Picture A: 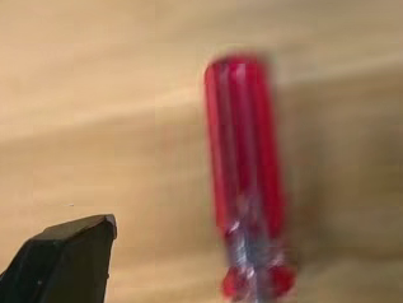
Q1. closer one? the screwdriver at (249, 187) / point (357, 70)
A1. screwdriver at (249, 187)

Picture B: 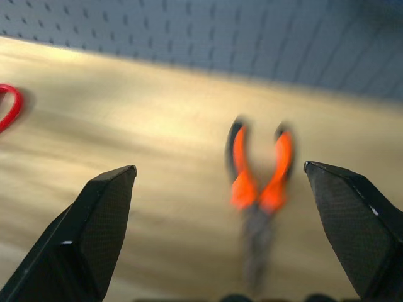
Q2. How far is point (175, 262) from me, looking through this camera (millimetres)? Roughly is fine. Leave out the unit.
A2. 194

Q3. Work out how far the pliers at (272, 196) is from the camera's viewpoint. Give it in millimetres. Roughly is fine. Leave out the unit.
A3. 209

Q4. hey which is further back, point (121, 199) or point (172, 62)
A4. point (172, 62)

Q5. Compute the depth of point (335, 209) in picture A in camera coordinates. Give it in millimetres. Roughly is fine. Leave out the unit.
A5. 162

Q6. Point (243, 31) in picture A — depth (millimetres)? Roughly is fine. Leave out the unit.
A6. 194

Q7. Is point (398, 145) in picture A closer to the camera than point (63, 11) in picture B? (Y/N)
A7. Y

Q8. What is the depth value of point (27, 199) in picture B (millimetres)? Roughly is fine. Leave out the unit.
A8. 222

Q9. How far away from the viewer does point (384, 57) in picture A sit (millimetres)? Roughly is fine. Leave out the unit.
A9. 180

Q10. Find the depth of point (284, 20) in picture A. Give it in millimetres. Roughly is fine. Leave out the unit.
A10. 193

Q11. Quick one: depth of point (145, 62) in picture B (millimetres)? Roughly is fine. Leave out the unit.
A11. 303

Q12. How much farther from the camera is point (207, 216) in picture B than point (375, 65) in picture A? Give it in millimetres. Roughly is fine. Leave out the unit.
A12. 29

